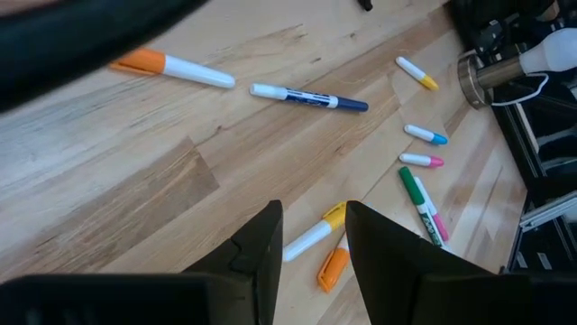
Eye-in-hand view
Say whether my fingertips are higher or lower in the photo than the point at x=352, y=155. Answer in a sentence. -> In the photo, the fingertips appear lower than the point at x=352, y=155.
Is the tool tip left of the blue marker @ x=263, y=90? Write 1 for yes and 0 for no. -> 0
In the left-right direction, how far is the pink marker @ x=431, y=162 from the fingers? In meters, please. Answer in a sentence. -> To be in line with the pink marker @ x=431, y=162, the fingertips should slide 0.164 m right.
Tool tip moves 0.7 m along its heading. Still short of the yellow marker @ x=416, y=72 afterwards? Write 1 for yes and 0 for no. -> 0
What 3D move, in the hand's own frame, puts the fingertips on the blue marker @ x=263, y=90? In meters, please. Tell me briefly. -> It's 0.032 m left, 0.031 m up and 0.146 m forward.
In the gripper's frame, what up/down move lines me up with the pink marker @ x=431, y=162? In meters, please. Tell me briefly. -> The gripper should go 0.064 m down.
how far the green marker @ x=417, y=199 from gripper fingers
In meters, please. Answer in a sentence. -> The distance separating the green marker @ x=417, y=199 from the fingertips is 0.261 m.
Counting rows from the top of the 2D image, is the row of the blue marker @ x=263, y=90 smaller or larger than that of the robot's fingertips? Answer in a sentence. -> The row number is smaller for the blue marker @ x=263, y=90.
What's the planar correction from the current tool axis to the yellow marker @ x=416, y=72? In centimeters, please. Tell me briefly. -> Go 15.8 cm right and 3.9 cm up.
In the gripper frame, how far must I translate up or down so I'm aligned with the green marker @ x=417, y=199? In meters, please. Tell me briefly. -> It's 0.094 m down.
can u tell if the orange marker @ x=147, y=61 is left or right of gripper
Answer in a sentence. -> To line up with the orange marker @ x=147, y=61, the gripper must shift left.
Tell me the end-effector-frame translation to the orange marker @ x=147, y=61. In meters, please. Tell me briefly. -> It's 0.101 m left, 0.054 m up and 0.097 m forward.
